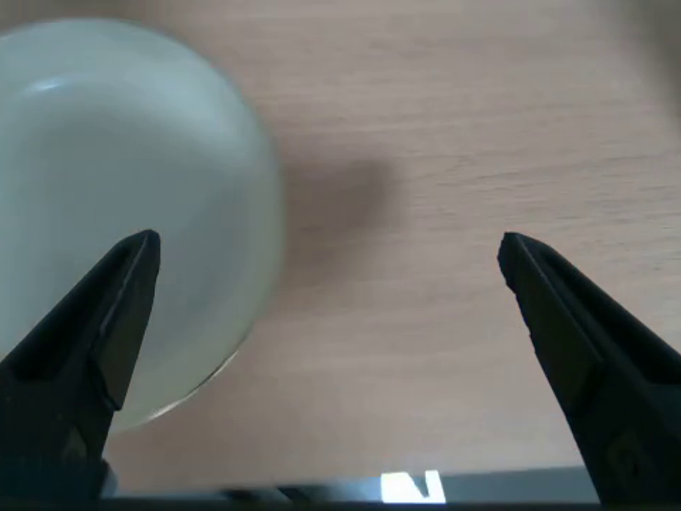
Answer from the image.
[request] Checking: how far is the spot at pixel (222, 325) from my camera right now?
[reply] About 16.7 cm
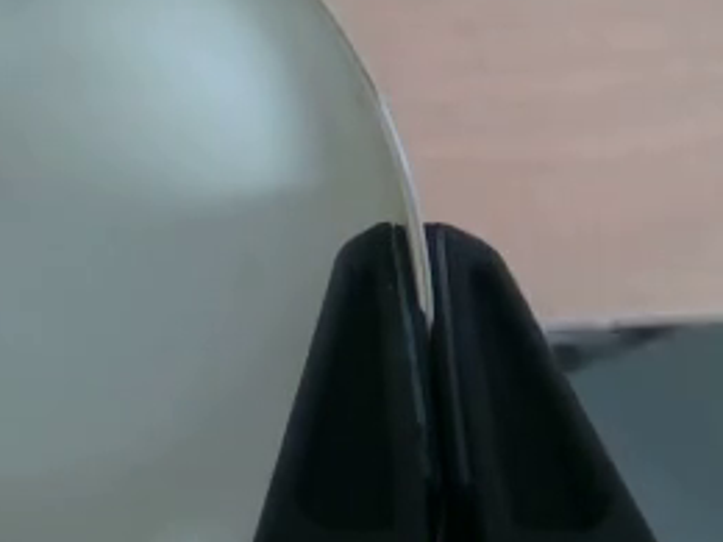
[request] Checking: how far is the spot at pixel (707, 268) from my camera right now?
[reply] About 22.7 cm
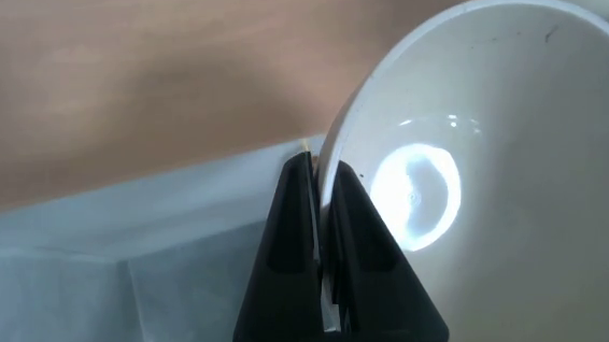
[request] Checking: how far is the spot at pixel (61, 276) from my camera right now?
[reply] About 51.8 cm
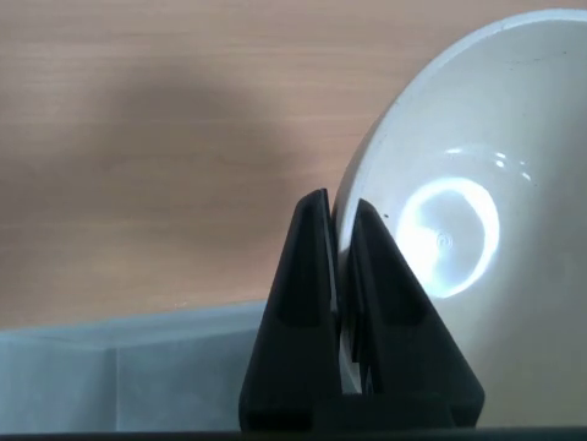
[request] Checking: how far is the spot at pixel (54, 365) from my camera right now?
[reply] About 56.6 cm
